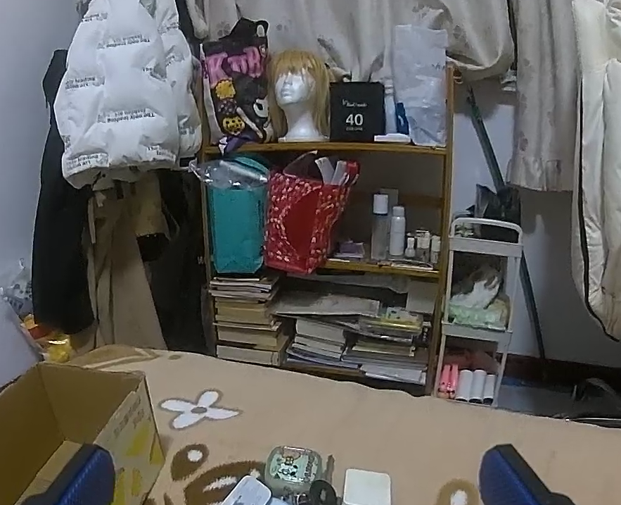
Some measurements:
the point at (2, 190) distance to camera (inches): 44.4
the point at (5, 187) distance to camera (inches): 44.9
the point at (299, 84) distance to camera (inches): 44.0
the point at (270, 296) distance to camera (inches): 49.2
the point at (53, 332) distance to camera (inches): 45.7
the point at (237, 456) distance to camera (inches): 16.9
